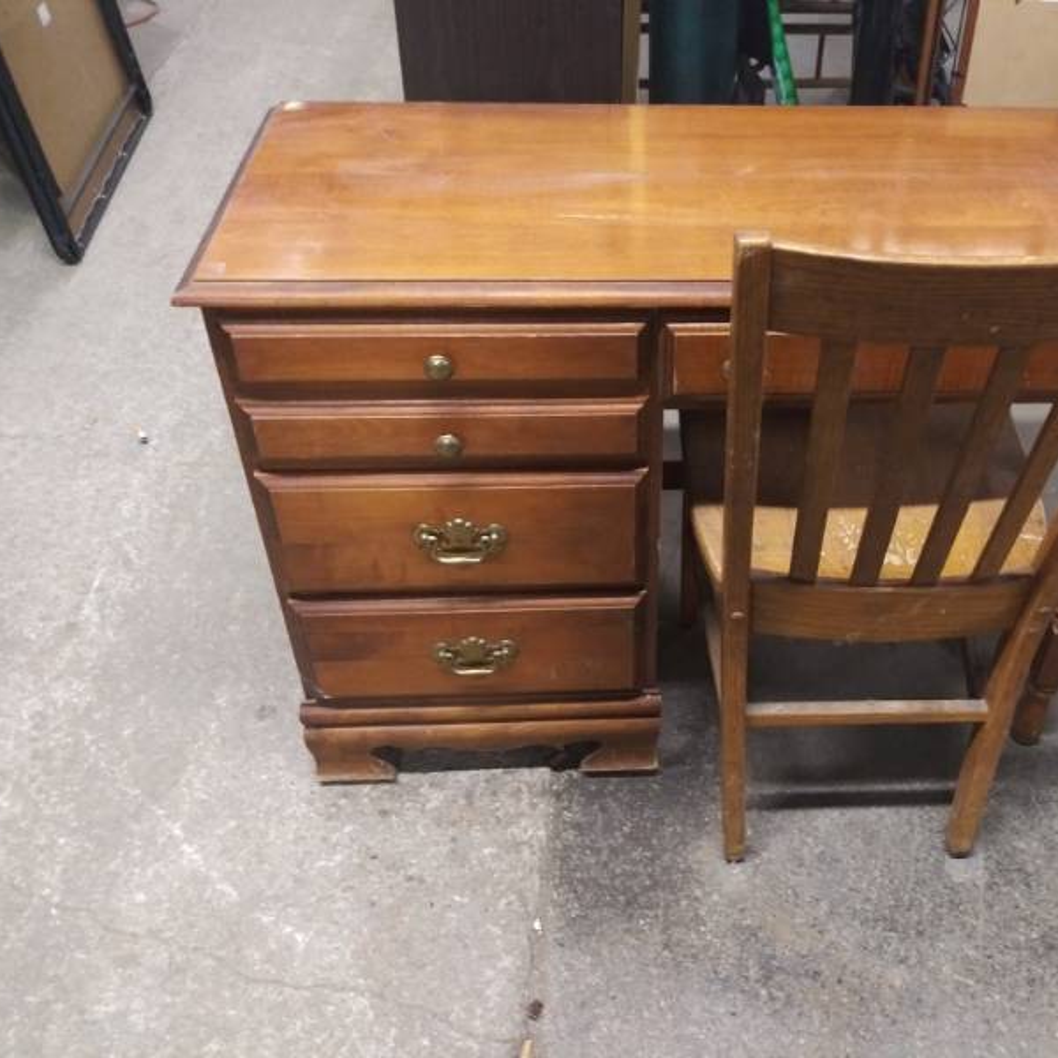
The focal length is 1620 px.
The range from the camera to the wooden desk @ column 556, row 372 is 1.7m.
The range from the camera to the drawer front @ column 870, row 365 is 1.7m.
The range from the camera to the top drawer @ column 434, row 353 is 1.6m.
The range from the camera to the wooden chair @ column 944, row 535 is 1.6m.
